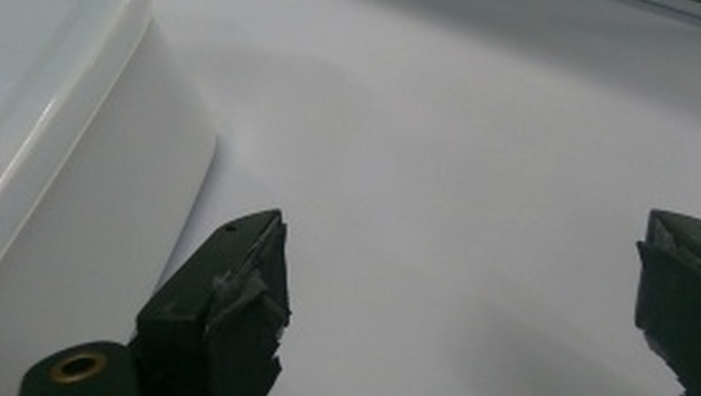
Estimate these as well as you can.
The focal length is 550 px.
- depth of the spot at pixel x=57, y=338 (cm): 14.0
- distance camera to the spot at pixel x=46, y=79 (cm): 13.0
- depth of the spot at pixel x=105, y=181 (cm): 14.6
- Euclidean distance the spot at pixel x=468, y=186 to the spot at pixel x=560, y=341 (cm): 5.3
